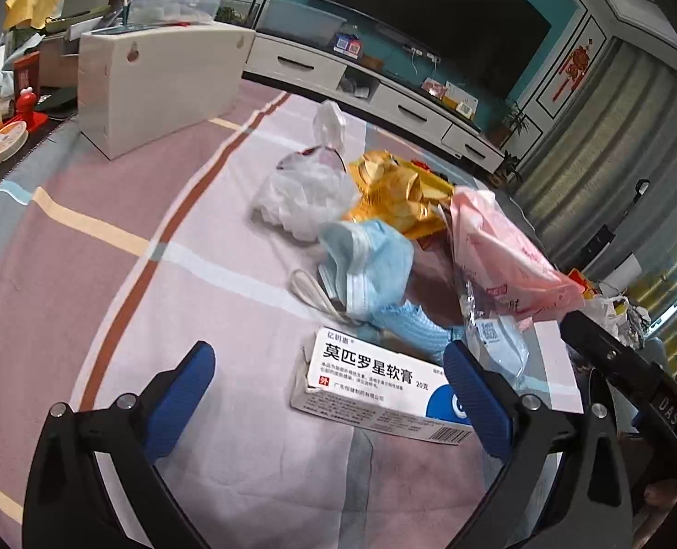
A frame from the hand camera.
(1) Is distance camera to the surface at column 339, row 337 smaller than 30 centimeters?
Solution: Yep
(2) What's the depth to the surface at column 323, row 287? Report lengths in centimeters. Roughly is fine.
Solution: It's 20 centimeters away.
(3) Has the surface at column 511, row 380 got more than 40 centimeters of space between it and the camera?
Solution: Nope
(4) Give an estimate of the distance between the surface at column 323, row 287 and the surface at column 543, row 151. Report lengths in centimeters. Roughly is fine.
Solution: roughly 294 centimeters
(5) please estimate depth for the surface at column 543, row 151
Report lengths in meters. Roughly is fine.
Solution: Its depth is about 1.99 meters.
